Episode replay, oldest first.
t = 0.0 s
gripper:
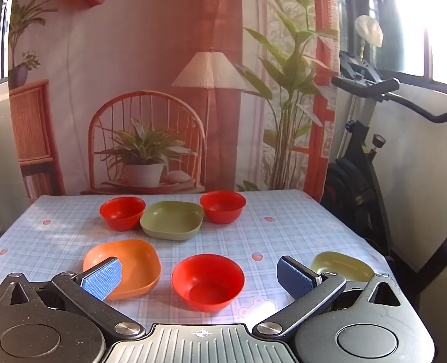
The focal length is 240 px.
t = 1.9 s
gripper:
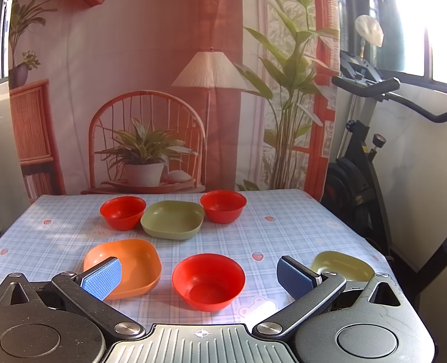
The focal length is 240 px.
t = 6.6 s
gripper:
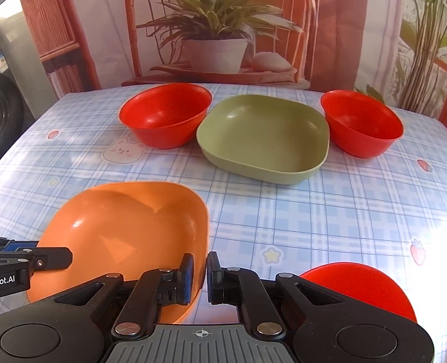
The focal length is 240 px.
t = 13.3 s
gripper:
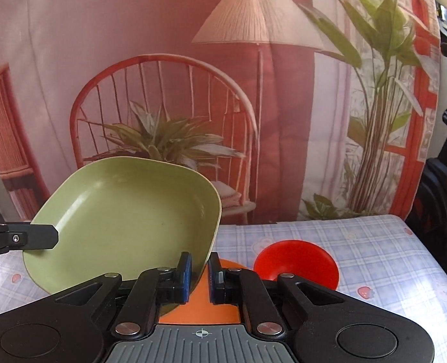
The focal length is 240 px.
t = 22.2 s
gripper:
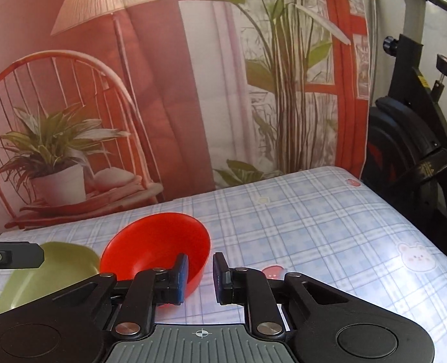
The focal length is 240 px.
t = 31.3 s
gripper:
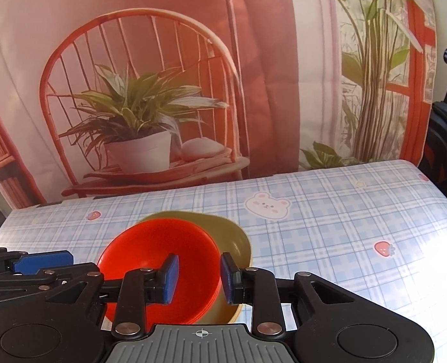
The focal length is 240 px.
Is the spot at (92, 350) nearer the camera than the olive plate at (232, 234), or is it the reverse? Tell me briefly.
The spot at (92, 350), it seems.
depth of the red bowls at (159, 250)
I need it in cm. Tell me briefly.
20.4 centimeters, roughly.
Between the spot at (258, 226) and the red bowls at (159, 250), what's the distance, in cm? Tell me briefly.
Best guess: 15.5 centimeters.
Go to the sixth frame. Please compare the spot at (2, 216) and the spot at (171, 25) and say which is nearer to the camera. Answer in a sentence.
It looks like the spot at (171, 25) is nearer.
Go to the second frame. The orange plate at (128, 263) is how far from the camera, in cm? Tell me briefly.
Approximately 44.3 centimeters.
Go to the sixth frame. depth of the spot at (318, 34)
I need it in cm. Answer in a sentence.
That's 35.7 centimeters.
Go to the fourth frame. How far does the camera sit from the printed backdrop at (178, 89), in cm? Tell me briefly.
Roughly 43.0 centimeters from the viewpoint.
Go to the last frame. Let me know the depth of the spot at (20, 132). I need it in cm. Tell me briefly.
Around 41.1 centimeters.
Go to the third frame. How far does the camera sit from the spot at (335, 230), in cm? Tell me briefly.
21.3 centimeters.
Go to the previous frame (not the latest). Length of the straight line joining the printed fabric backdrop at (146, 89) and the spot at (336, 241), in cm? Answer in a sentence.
The distance is about 38.4 centimeters.
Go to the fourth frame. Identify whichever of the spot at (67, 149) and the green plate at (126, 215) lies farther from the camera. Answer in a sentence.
The spot at (67, 149) is more distant.
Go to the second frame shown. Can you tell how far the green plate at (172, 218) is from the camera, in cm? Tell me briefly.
About 60.1 centimeters.
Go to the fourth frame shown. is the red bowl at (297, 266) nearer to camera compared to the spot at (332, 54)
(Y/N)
Y
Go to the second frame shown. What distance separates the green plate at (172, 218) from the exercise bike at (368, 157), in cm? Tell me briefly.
Roughly 77.5 centimeters.
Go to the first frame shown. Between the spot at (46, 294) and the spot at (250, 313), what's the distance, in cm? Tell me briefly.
Approximately 36.4 centimeters.
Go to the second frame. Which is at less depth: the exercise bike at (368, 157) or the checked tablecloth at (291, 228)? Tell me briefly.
The checked tablecloth, I think.
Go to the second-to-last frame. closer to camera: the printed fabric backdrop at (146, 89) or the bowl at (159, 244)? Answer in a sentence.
I'd say the bowl.
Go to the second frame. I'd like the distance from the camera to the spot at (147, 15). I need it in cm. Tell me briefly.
Depth: 61.3 centimeters.
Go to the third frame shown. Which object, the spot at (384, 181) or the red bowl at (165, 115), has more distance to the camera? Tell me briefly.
The red bowl at (165, 115).
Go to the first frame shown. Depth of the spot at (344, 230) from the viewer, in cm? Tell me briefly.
Looks like 60.5 centimeters.
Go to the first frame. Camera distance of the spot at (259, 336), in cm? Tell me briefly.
5.4 centimeters or so.
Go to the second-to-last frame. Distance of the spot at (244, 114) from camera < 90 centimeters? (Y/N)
Y
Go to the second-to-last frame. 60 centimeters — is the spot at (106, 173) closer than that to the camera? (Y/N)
Y
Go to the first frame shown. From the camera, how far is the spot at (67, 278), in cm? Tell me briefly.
Looks like 7.1 centimeters.
